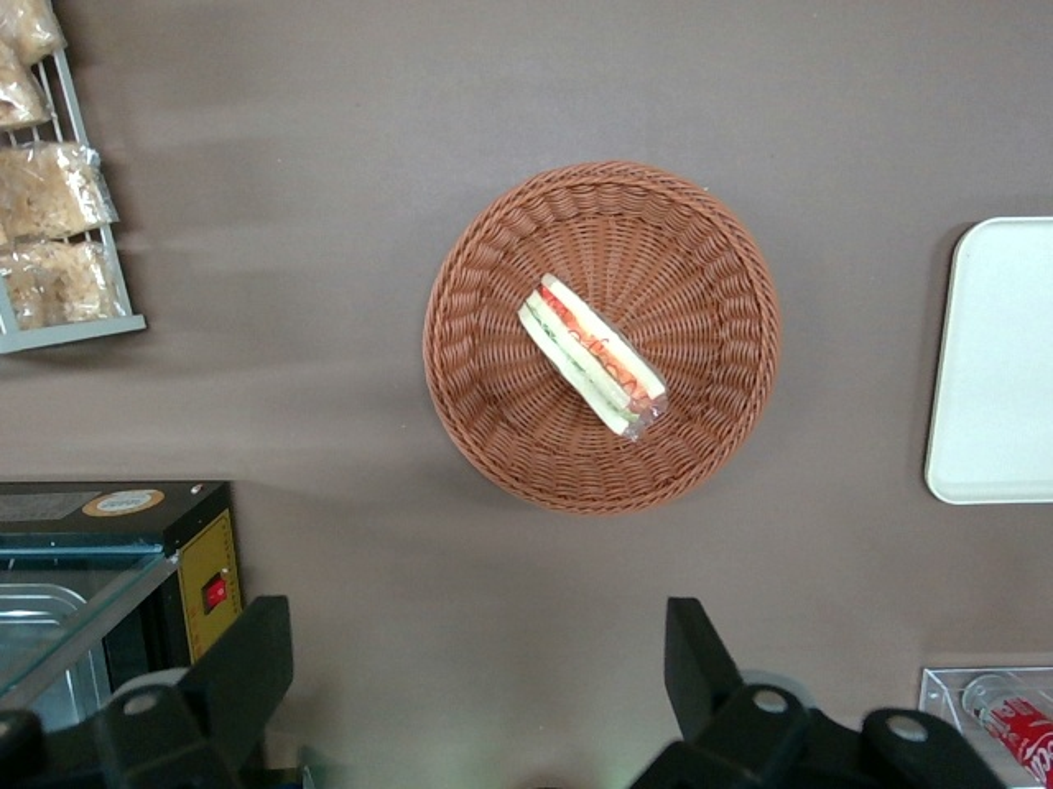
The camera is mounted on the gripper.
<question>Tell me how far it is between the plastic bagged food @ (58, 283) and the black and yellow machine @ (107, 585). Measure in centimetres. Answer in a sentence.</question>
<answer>The distance from the plastic bagged food @ (58, 283) to the black and yellow machine @ (107, 585) is 25.4 cm.</answer>
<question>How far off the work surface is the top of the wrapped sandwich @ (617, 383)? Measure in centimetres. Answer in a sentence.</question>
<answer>Measured up from the work surface, the highest point of the wrapped sandwich @ (617, 383) is at 12.9 cm.</answer>
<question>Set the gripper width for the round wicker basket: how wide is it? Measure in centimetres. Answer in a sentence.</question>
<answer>The span of the round wicker basket from edge to edge is 29.1 cm.</answer>
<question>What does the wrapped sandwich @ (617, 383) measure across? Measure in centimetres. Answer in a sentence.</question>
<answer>The real width of the wrapped sandwich @ (617, 383) is roughly 5.3 cm.</answer>
